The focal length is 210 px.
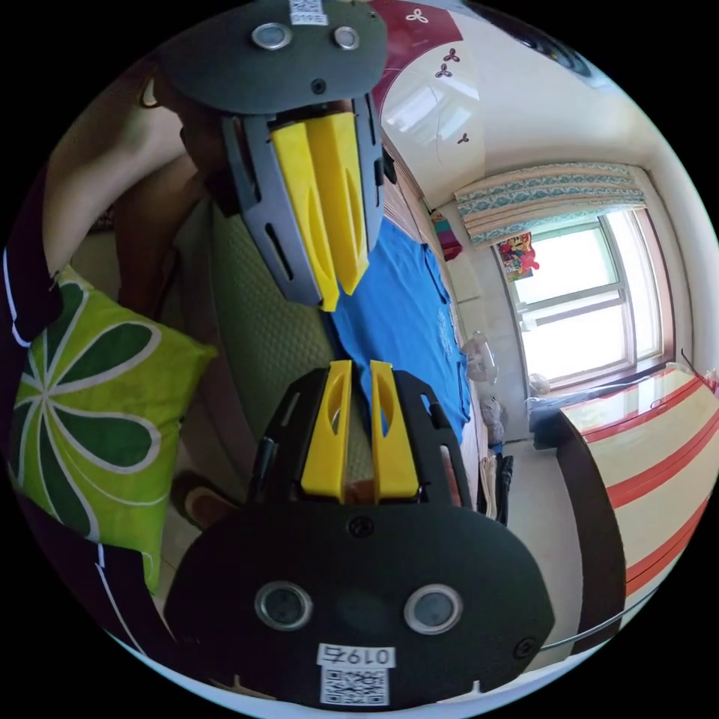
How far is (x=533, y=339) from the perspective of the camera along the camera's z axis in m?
2.12

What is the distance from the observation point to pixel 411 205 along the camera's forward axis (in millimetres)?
1101

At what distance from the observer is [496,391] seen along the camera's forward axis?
7.377 feet

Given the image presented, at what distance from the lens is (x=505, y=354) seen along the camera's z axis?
2113mm

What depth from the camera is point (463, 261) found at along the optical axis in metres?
2.04

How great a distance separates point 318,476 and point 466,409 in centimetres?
84.7

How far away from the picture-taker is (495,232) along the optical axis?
168.3cm

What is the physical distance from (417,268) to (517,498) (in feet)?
7.76

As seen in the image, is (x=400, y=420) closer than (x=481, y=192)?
Yes

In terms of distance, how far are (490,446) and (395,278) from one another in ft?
7.88

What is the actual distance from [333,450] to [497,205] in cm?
268.6

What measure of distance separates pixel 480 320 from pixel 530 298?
2.593 ft

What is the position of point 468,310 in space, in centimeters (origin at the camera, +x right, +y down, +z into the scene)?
(124.2, -63.3, 216.5)

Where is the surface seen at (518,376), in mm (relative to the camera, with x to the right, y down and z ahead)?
(1909, 120, 2104)

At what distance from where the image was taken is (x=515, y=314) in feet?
6.39

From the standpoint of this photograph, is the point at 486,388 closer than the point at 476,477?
No

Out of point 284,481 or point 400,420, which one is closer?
point 284,481

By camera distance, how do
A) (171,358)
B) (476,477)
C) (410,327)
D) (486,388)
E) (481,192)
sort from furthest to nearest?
(486,388), (481,192), (476,477), (410,327), (171,358)

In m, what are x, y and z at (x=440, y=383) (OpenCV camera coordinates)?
(0.228, 0.049, 0.562)

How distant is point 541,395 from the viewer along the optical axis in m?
2.03

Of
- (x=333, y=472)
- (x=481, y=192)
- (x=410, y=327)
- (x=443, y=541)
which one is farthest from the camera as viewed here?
(x=481, y=192)

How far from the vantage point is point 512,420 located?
2.23 meters

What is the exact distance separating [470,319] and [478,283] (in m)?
0.42
